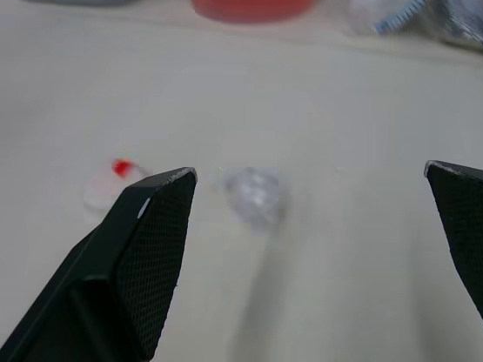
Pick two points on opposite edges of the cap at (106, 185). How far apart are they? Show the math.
True size ~ 3.9 cm
Edge pixels: (84, 205), (134, 162)
Size in pixels = sqrt((134 - 84)**2 + (205 - 162)**2) = 66 px
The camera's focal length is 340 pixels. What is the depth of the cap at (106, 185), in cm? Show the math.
Depth = focal length * true size / size in pixels = 340 * 3.9 / 66 = 20.1 cm
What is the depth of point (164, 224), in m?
0.077
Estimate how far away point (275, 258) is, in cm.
17.6
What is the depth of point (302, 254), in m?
0.176
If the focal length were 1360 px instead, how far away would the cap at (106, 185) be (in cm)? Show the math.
Depth = focal length * true size / size in pixels = 1360 * 3.9 / 66 = 80.4 cm
